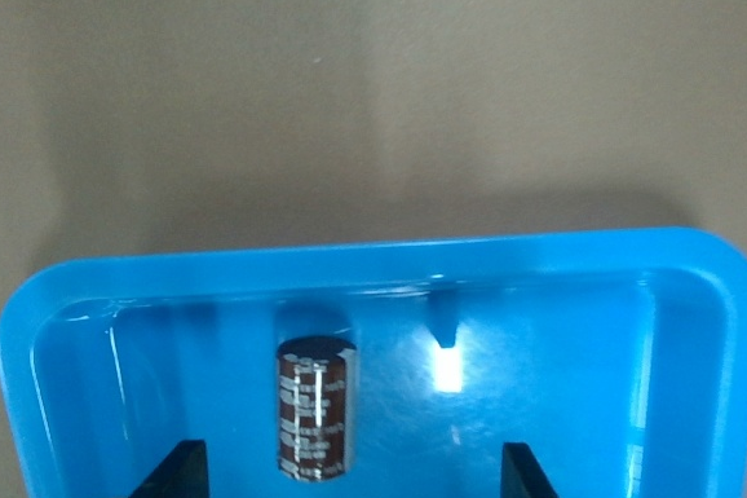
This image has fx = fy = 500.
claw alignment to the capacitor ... left: 1.4 cm, up: 1.7 cm
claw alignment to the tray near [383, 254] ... right: 1.0 cm, up: 7.1 cm
